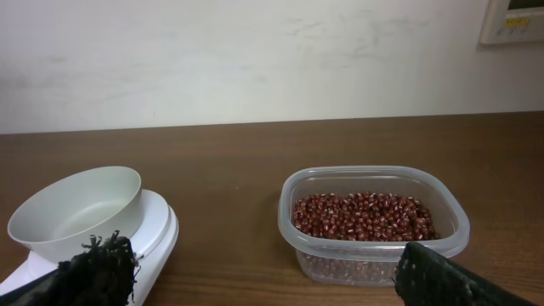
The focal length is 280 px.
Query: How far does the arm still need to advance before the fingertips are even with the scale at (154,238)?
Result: 15.5 cm.
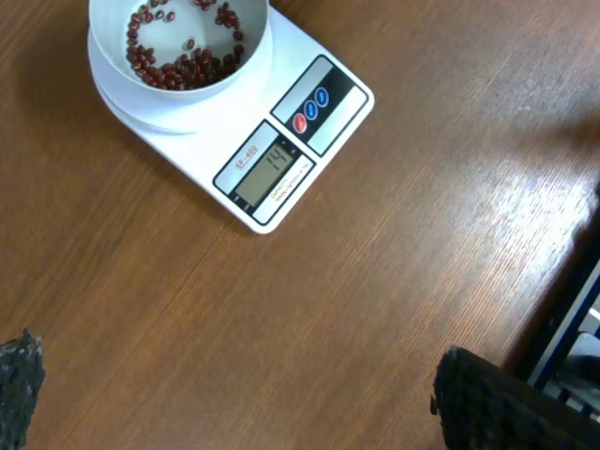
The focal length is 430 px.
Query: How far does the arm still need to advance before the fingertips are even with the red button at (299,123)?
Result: 27.2 cm.
